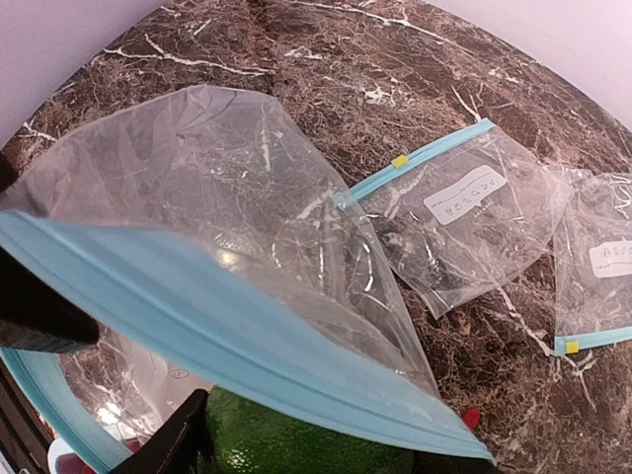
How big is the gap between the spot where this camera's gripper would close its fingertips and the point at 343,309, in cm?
15.0

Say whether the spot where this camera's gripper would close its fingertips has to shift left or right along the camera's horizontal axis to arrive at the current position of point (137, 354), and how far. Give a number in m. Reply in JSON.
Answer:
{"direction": "left", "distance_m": 0.134}

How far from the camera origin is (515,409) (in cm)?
21.2

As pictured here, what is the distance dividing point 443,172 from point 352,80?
0.143 m

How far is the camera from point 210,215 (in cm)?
27.6

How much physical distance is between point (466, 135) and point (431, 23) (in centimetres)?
21.1

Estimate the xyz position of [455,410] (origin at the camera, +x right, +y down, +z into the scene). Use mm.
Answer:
(112, 130, 216)

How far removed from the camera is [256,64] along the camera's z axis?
35.1cm

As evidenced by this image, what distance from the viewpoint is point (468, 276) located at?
251 millimetres

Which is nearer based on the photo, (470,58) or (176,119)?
(176,119)

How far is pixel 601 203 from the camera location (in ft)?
0.863

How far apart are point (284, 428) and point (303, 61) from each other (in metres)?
0.373

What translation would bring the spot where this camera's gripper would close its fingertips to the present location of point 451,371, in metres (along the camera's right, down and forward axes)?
(0.110, 0.050, 0.135)

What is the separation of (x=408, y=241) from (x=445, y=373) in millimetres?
109

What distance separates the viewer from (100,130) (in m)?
0.322

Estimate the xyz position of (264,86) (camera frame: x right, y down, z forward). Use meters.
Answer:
(-0.046, -0.162, 0.336)

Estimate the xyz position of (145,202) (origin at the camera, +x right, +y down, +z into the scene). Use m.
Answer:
(-0.149, -0.032, 0.288)

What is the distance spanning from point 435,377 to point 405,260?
95 mm

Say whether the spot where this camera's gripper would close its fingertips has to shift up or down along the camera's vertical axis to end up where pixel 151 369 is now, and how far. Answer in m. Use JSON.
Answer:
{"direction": "down", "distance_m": 0.049}

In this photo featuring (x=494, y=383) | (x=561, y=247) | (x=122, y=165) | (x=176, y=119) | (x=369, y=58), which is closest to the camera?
(x=494, y=383)

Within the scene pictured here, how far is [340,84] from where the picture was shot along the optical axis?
0.334 metres

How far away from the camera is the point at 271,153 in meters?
0.303

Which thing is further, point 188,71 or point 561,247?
point 188,71

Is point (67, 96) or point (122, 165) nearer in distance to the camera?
point (122, 165)

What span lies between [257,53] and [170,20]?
0.186m

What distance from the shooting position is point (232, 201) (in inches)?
11.12

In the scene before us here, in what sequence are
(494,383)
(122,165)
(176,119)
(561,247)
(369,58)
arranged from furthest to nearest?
(369,58), (176,119), (122,165), (561,247), (494,383)
